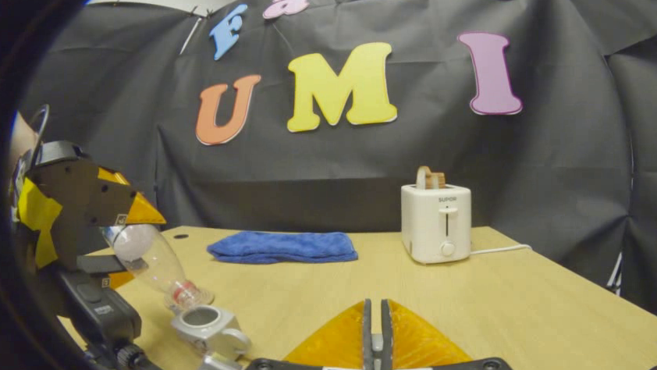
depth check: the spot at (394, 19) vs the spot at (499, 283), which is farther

The spot at (394, 19).

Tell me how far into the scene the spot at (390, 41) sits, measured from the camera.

70.5 cm.

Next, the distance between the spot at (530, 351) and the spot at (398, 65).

82.4 cm.

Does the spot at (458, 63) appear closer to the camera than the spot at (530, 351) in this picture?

No.

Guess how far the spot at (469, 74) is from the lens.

60.2 cm.

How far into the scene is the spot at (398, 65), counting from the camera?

69.6 cm.

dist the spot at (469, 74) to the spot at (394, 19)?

36.0 cm.

